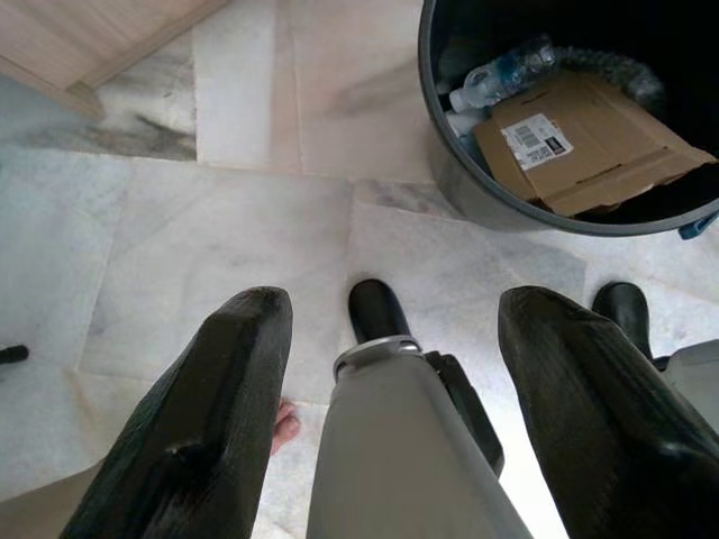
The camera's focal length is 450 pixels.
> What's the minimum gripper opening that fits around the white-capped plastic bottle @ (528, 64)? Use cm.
4.7
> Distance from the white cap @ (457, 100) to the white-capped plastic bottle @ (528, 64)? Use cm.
10.3
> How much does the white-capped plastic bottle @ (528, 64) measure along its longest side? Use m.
0.140
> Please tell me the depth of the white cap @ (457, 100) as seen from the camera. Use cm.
61.4
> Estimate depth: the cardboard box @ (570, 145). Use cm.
45.7
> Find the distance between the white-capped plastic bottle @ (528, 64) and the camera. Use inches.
21.3
